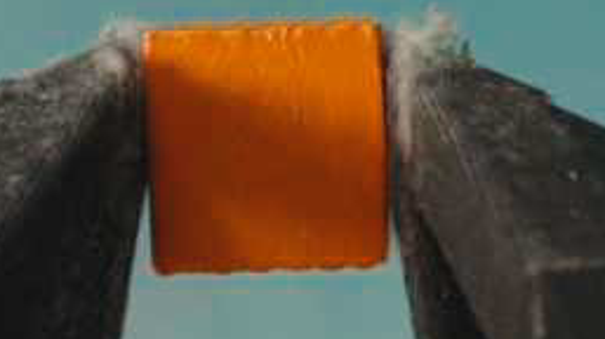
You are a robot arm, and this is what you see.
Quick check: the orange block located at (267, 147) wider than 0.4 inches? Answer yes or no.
yes
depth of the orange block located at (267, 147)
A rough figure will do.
14 centimeters
